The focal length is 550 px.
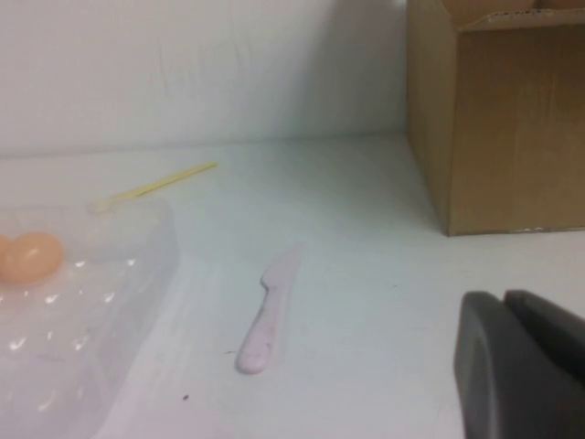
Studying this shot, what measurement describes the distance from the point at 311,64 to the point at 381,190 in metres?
0.199

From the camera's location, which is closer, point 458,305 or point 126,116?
point 458,305

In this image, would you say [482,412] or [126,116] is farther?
[126,116]

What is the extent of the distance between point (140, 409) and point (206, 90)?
45.8cm

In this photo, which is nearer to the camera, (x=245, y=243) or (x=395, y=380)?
(x=395, y=380)

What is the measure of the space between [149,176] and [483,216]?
39.0 cm

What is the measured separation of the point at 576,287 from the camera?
0.409 m

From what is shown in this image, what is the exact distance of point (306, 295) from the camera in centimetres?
43.6

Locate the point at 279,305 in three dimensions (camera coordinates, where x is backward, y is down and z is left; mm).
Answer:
(-425, 62, 5)

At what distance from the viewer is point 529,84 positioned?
0.412 meters

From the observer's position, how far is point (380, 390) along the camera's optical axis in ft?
1.114

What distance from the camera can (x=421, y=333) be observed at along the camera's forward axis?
38.2cm

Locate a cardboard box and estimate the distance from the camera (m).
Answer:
[497,119], 0.429 m

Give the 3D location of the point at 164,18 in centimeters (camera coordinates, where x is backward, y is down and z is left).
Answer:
(-65.9, -24.6, 14.2)

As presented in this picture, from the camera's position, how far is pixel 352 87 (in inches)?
27.47

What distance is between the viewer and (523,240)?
1.555 ft

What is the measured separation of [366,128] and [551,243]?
318 mm

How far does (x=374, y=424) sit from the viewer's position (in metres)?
0.317
